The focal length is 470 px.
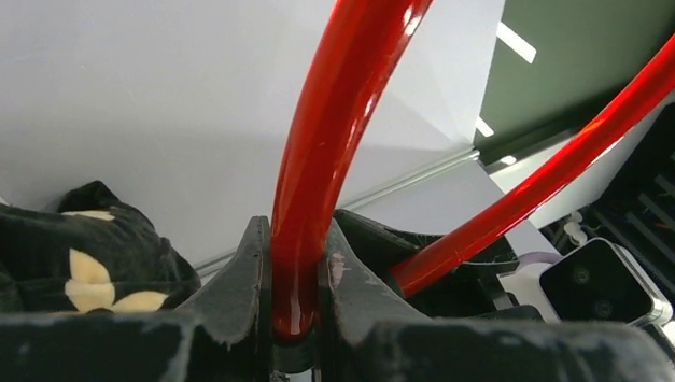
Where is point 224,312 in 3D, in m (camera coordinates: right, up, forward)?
(-0.019, -0.020, 0.078)

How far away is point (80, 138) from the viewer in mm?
684

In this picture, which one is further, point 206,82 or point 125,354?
point 206,82

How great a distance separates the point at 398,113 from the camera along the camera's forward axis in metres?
1.004

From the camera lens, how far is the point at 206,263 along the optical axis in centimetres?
108.6

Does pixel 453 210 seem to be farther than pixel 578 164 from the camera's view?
Yes

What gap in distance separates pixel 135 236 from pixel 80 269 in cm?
12.1

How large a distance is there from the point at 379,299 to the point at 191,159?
2.602 feet

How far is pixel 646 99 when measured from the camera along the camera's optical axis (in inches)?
6.43

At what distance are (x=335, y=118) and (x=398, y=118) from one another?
0.956 metres

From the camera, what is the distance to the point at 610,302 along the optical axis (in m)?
0.233

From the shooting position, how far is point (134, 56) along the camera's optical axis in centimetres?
62.9

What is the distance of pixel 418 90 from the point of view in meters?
0.980

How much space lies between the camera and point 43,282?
0.486m

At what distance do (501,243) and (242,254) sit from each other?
167mm

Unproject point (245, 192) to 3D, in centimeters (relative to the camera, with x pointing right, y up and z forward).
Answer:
(-19.4, -0.2, 96.9)

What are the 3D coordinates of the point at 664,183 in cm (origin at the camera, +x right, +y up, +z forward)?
(141.7, 3.6, 211.2)

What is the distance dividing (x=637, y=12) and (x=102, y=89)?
5.055 feet

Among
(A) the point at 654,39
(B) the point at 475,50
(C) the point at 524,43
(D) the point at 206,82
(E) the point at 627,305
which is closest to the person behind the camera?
(E) the point at 627,305

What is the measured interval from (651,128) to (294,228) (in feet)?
7.774

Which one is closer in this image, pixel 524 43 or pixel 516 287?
pixel 516 287

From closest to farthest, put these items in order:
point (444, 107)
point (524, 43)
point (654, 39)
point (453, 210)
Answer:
point (444, 107)
point (453, 210)
point (524, 43)
point (654, 39)

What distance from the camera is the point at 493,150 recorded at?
1.671m
